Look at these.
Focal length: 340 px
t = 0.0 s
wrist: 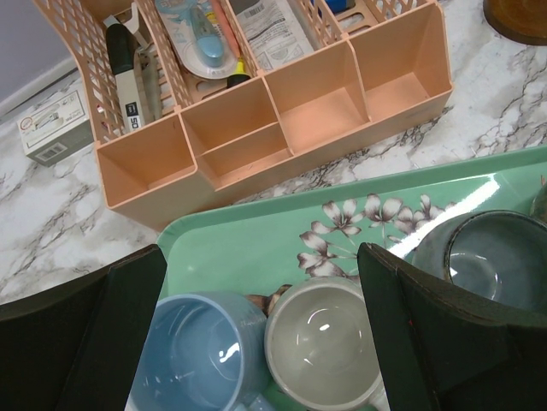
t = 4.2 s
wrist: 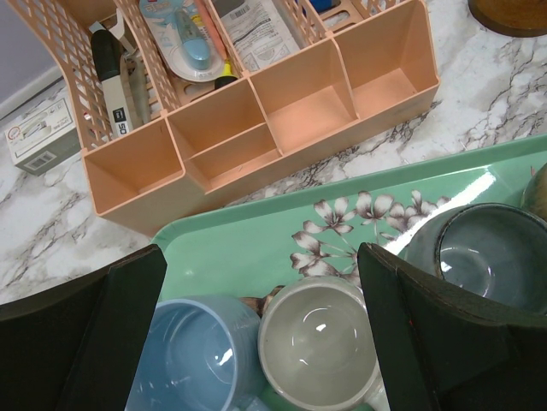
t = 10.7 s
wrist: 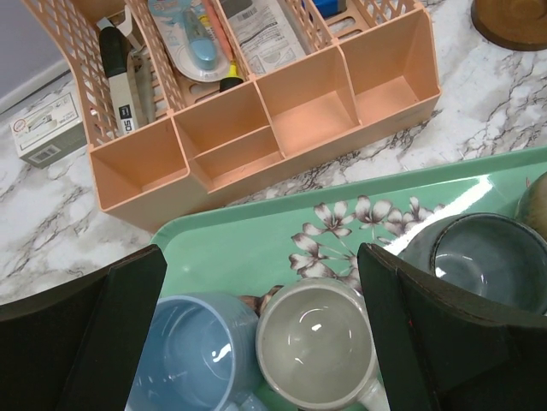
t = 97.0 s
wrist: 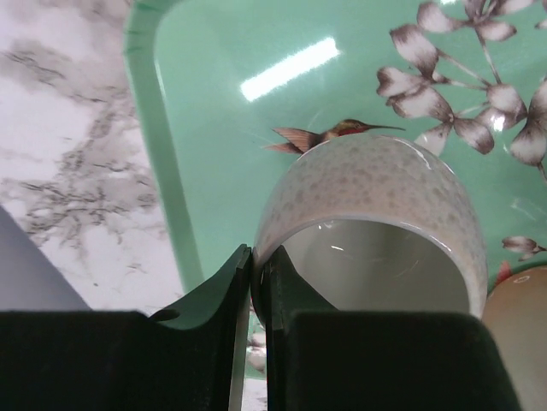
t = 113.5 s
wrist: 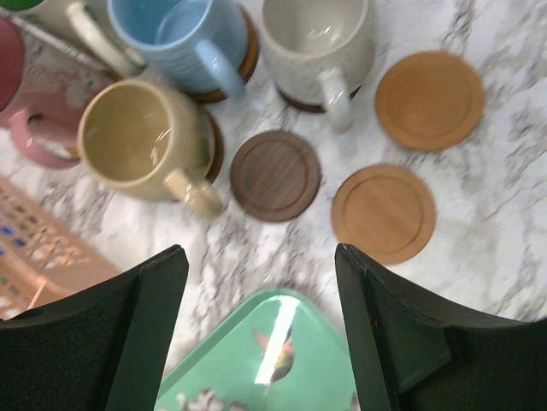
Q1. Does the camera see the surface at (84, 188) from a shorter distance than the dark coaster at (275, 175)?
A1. No.

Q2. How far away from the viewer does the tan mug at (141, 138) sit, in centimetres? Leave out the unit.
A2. 32.2

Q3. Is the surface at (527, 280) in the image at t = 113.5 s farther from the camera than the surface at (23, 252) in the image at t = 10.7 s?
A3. No.

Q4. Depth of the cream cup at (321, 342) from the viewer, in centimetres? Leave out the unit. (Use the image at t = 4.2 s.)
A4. 28.9

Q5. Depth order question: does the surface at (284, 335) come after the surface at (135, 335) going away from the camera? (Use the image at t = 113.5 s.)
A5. Yes.

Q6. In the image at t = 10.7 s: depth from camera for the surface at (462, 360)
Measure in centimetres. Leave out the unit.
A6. 6.7

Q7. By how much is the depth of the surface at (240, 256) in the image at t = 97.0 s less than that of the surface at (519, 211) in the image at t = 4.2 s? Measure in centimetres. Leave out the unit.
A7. 9.6

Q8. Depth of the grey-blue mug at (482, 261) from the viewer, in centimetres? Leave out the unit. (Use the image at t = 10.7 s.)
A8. 27.9

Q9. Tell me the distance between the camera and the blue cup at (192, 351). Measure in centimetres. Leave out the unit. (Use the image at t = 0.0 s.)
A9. 31.0

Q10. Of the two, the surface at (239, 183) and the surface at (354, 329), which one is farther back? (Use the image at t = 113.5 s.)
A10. surface at (239, 183)

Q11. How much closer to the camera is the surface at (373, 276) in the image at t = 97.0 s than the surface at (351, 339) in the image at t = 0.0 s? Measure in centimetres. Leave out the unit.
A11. 11.5

